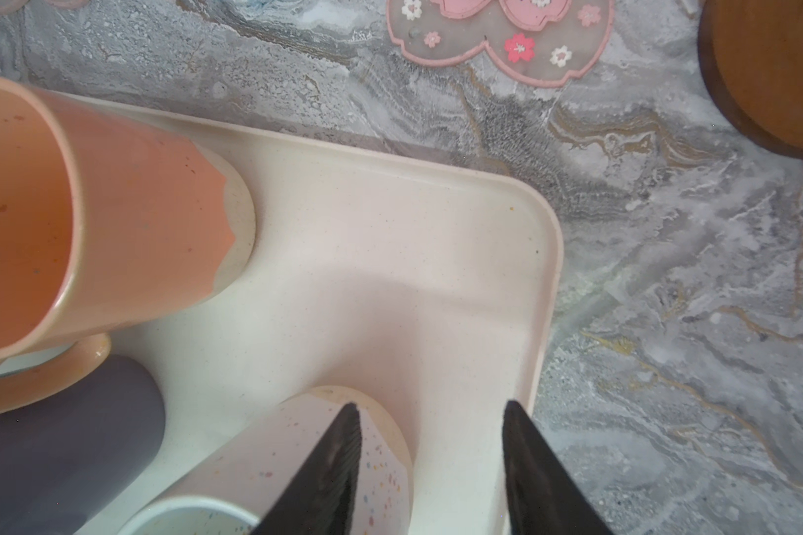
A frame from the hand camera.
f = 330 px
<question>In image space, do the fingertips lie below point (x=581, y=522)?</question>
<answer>no</answer>
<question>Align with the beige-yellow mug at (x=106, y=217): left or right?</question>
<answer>left</answer>
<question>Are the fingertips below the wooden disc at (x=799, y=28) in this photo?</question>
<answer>yes</answer>
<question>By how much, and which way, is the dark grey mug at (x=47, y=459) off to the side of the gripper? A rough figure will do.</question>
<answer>left: 17 centimetres</answer>
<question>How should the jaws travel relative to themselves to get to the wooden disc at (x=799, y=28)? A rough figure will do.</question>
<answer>right: 17 centimetres / up: 10 centimetres / forward: 11 centimetres</answer>
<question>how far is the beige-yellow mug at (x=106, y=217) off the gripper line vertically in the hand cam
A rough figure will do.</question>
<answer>up: 4 centimetres</answer>
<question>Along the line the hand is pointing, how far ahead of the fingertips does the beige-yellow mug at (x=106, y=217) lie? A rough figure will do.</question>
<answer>4 centimetres</answer>
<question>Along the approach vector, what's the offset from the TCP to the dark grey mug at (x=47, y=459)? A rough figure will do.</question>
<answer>3 centimetres</answer>
